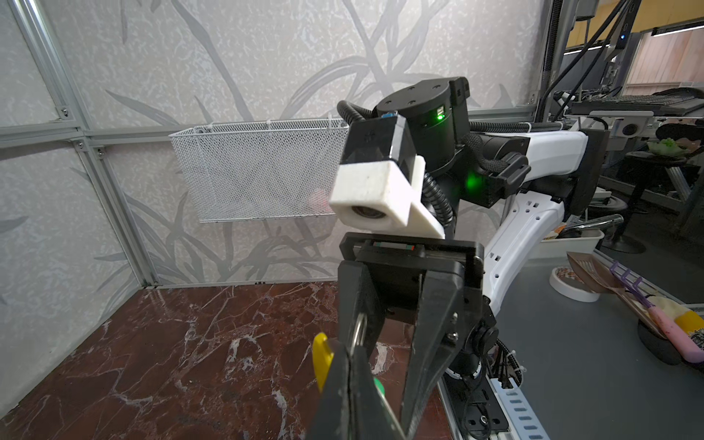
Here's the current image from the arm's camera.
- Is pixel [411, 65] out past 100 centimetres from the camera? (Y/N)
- N
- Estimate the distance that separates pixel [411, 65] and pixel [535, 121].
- 30.6 centimetres
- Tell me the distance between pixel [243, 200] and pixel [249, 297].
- 22.7 centimetres
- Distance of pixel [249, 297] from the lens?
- 61.7 centimetres
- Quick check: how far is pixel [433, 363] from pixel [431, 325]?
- 3.4 centimetres
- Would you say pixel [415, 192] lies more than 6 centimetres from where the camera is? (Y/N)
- Y
